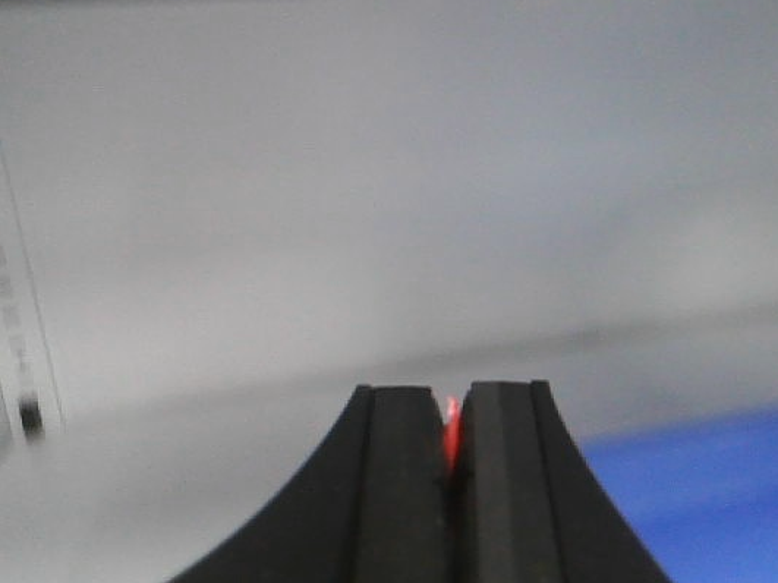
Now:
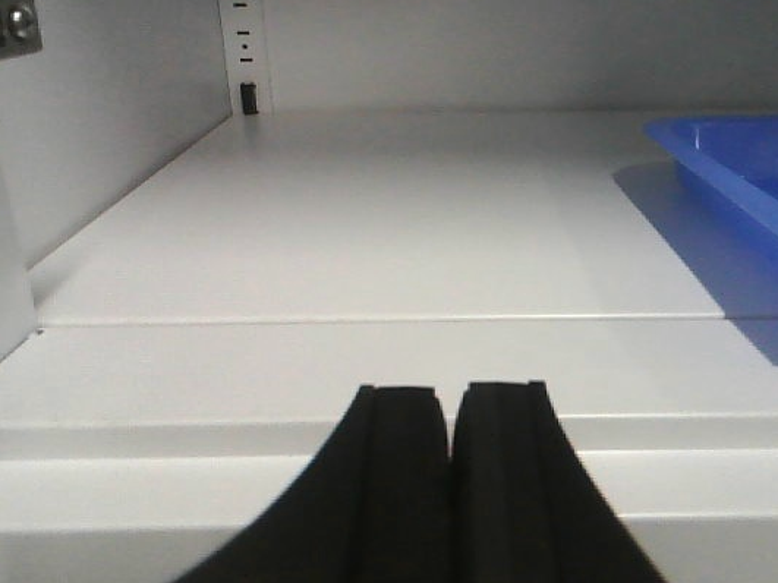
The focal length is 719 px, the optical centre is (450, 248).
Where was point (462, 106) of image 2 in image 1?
[283, 375]
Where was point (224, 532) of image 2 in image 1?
out of view
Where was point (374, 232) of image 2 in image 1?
out of view
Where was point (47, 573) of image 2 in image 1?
out of view
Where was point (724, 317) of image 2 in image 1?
out of view
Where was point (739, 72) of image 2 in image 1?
[560, 304]
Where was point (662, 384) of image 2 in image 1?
out of view
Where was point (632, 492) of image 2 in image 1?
out of view
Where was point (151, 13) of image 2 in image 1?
out of view
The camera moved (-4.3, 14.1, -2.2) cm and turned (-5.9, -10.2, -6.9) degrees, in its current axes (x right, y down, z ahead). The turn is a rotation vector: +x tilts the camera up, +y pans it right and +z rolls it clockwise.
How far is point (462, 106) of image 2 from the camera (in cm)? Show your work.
Same point in image 1: (283, 375)
Lens distortion: small
Corrected for the turn = (283, 375) rotated by (5.9, 10.2, 6.9) degrees = (406, 285)
Shift in y = 285 - 106 = 179 px
Pixels from centre = 285 - 248 = 37 px
Depth = (focal length * move down - pixels from centre * move ahead) / shift = (719 * 14.1 - 37 * (-2.2)) / 179 = (10137.9 - (-81.4)) / 179 = 10219.3 / 179 = 57.1 cm
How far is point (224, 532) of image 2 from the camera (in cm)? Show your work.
Same point in image 1: out of view, so can't triangulate
Depth by eye ~ 16.8 cm
